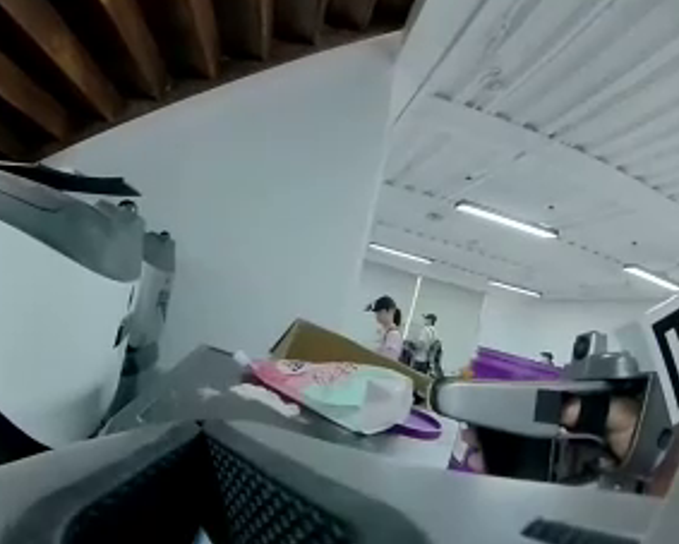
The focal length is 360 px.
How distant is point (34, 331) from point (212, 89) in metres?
1.52

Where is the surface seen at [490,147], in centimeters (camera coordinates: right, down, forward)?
(122.5, -93.6, 290.2)

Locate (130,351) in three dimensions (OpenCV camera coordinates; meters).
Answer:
(-0.675, 0.286, 1.068)

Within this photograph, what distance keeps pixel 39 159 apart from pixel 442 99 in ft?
8.25

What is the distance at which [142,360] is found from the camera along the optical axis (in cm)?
116.1

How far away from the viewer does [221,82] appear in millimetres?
1525

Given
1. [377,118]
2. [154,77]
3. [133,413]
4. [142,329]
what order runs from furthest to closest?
1. [377,118]
2. [154,77]
3. [142,329]
4. [133,413]

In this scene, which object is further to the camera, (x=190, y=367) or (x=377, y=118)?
(x=377, y=118)

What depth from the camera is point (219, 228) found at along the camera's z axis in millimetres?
1511

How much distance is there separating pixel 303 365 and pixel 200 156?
1240 mm

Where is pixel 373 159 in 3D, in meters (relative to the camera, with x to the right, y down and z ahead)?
(0.177, -0.532, 1.765)

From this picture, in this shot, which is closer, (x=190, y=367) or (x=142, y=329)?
(x=190, y=367)

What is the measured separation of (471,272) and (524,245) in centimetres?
75.4

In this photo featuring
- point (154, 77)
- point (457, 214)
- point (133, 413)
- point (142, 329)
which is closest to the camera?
point (133, 413)

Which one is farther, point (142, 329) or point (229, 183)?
point (229, 183)

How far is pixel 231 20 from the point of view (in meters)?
1.27

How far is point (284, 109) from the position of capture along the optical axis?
161.6 centimetres

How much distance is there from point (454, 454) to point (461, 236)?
444.2 centimetres

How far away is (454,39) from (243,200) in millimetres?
1279

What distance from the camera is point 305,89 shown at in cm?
164.7

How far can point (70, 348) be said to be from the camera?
0.41m

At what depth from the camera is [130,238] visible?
580mm

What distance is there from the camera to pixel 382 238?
4588mm
